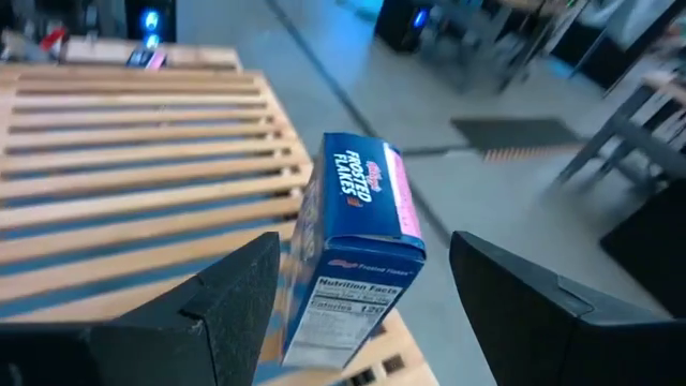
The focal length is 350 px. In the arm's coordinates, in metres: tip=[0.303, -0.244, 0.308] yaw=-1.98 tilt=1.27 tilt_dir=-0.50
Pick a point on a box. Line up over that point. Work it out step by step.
Box: pixel (356, 241)
Where the gripper would land: below the image
Error right in the image ~ 0.000 m
Error up in the image ~ 0.017 m
Image right, in the arm's axes = (cos(yaw), sin(yaw)) = (cos(-1.98), sin(-1.98)) = (-0.398, -0.917)
Image up, in the arm's axes = (-sin(yaw), cos(yaw)) = (0.917, -0.398)
Move = error right * image right + error up * image up = 0.000 * (-0.398, -0.917) + 0.017 * (0.917, -0.398) = (0.016, -0.007) m
Target = tip + move = (0.303, -0.244) + (0.016, -0.007) = (0.319, -0.251) m
Distance to move = sqrt(0.016**2 + (-0.007)**2) = 0.017 m
Lined up before the move (within 0.02 m)? 0.017 < 0.02, so yes
